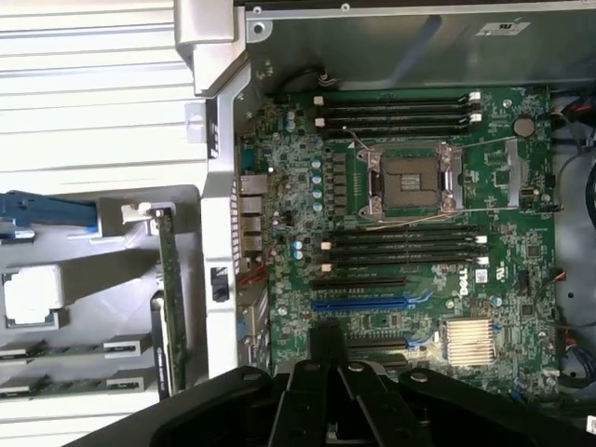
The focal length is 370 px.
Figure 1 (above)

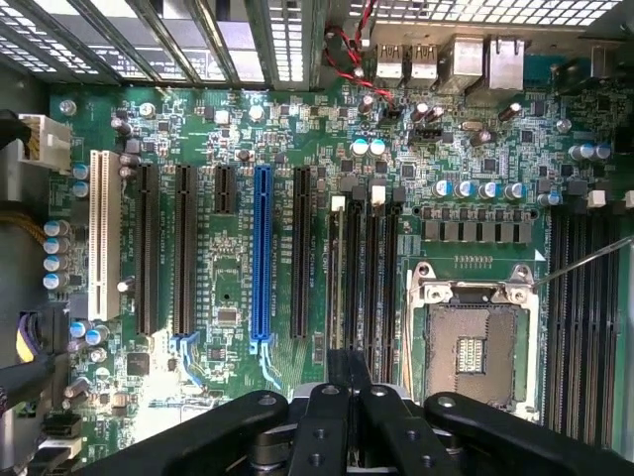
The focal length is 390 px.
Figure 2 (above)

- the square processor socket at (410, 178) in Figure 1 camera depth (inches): 14.0
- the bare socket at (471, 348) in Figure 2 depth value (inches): 8.5
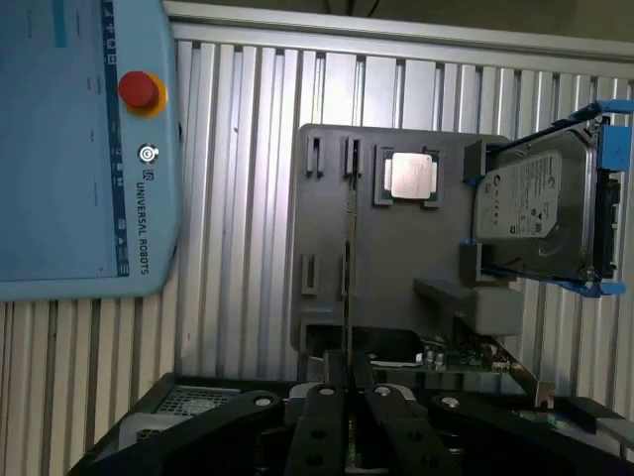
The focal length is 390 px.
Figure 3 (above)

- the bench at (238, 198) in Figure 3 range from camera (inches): 14.8
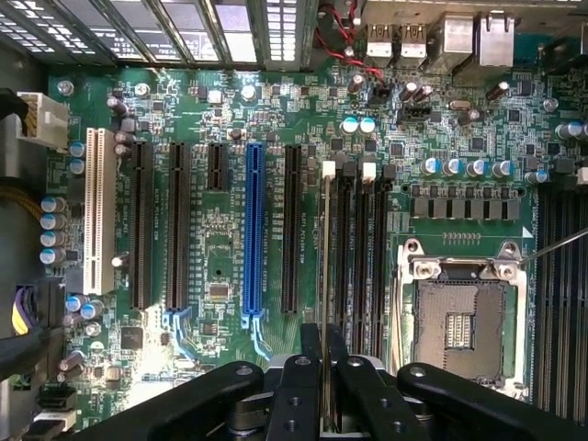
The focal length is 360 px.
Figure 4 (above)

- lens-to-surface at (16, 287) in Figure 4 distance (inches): 6.8
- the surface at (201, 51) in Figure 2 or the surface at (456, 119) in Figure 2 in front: surface at (201, 51) in Figure 2
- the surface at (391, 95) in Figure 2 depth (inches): 8.3
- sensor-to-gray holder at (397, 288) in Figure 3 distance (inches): 14.8
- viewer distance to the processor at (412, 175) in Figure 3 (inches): 14.3
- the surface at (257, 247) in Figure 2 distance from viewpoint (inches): 8.1
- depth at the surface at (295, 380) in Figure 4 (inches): 3.8
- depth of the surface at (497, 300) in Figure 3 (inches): 9.5
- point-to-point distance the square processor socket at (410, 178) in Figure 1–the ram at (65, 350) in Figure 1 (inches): 15.0
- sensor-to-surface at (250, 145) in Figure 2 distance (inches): 8.3
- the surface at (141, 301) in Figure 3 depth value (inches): 14.7
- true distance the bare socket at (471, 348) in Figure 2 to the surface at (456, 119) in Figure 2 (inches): 5.0
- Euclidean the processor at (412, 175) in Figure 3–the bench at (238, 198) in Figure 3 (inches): 6.6
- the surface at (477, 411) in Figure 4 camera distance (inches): 3.3
